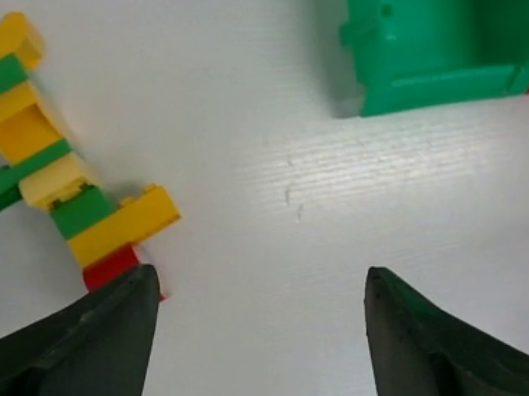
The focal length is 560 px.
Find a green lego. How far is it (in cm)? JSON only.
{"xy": [91, 207], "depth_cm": 32.0}
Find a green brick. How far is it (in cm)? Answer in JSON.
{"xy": [6, 73], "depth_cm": 30.8}
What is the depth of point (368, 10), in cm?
32.7
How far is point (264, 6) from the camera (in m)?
0.37
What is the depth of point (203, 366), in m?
0.39
